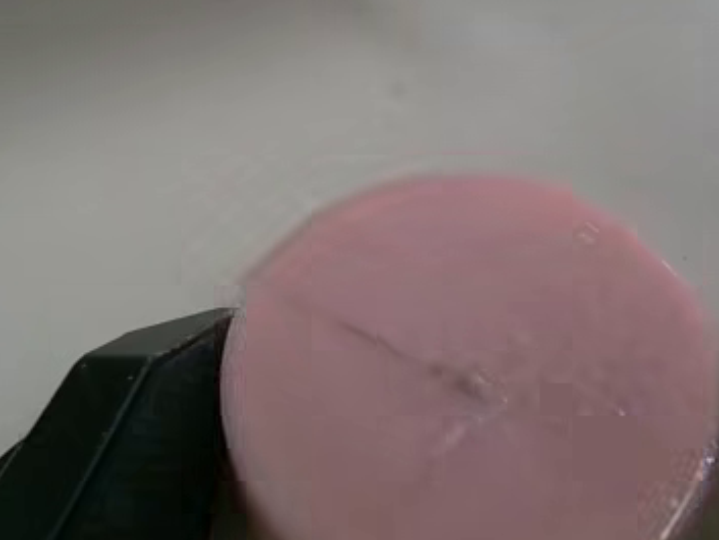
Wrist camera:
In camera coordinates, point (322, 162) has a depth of 12.3 cm.
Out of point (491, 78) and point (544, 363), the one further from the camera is point (491, 78).
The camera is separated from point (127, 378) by 7.8 cm.
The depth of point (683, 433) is 7.8 cm.
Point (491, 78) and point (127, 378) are 8.3 cm apart.
